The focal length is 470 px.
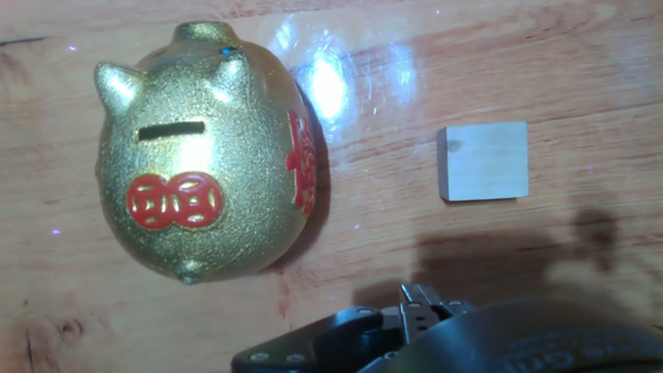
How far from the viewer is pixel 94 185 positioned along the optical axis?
37.3 cm

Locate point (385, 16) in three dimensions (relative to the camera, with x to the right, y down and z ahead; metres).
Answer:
(0.035, -0.128, 0.347)

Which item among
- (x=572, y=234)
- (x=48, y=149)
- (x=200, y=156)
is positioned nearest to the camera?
(x=200, y=156)

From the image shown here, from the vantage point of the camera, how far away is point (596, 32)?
0.337m

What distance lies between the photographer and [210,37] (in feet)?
0.928

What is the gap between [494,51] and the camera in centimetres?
34.3

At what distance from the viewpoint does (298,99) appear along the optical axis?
0.294 m

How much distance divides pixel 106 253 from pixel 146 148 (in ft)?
0.565

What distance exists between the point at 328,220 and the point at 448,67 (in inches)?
5.69

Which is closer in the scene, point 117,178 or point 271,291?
point 117,178

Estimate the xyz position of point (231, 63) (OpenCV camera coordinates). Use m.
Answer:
(-0.056, -0.066, 0.247)

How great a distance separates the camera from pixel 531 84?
0.343 meters

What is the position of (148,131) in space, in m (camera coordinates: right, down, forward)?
(-0.099, -0.030, 0.246)

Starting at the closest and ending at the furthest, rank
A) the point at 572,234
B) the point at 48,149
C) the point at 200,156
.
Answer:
the point at 200,156, the point at 572,234, the point at 48,149

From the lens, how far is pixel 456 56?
346mm

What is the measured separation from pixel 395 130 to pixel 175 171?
172 mm

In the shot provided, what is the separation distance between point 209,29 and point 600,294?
33.2 cm

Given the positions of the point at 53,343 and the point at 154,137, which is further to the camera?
the point at 53,343

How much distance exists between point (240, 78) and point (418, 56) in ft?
0.504

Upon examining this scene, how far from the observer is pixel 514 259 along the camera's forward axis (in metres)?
0.354

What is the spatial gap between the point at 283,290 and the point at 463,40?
9.17 inches

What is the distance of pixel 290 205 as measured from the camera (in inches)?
10.65
